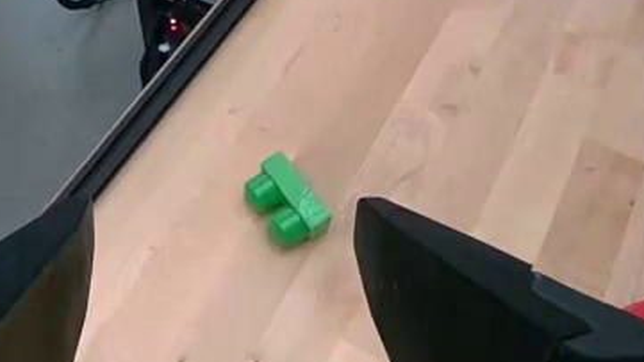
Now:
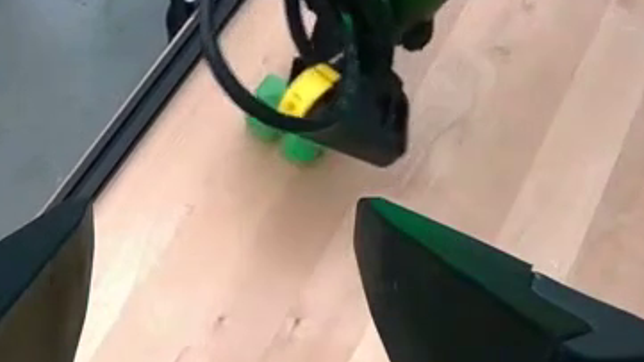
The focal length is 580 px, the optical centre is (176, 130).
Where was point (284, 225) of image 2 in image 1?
[246, 270]
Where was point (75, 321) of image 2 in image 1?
on the gripper
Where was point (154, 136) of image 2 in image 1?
[123, 180]
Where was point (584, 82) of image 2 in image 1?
[525, 140]
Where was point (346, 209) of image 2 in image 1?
[305, 255]
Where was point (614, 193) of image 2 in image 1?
[553, 244]
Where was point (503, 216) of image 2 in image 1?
hidden
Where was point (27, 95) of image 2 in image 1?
out of view
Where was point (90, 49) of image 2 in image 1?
[64, 93]
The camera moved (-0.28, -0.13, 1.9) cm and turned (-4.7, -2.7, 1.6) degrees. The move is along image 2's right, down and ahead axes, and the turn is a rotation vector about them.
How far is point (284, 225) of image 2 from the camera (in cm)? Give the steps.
In image 1: (246, 270)
Lens distortion: small
With the camera's turn undone = (246, 270) rotated by (4.7, 2.7, -1.6) degrees = (276, 219)
Parallax in x = 276 - 284 = -8 px, too small to triangulate
Estimated depth ≈ 41.0 cm
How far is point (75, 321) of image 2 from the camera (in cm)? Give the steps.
In image 1: it moves with the camera, so can't triangulate
Estimated depth ≈ 9.3 cm
